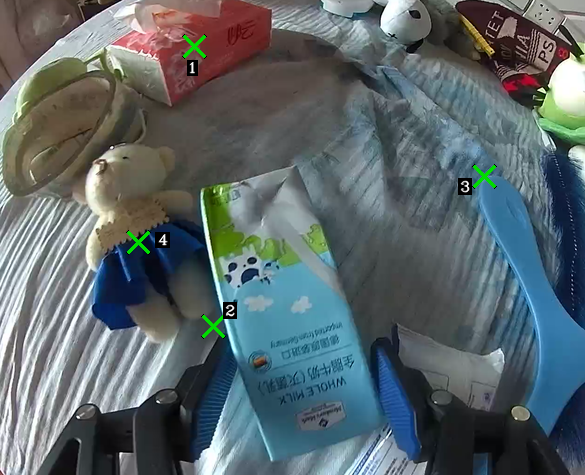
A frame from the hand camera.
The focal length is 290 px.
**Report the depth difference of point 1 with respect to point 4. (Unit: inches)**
1.6 in

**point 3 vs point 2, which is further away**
point 3

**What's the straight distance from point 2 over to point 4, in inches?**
2.2 in

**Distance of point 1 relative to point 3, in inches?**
9.4 in

